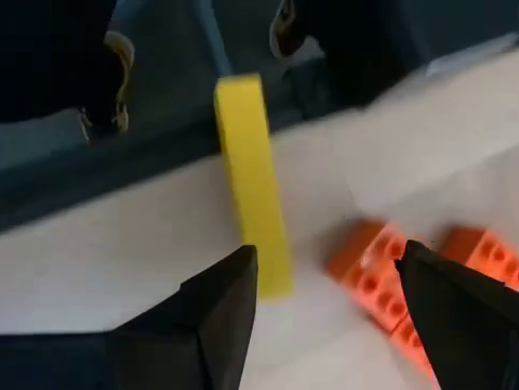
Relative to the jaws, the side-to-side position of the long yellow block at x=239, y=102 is 2.8 cm left.
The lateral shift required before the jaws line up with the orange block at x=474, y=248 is 6.5 cm right.
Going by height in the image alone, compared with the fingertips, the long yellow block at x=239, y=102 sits higher.
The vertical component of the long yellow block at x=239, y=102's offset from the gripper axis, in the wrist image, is 4.5 cm up.
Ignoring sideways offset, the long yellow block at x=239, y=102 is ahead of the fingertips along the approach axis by 2.1 cm.
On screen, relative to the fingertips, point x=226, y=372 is lower.
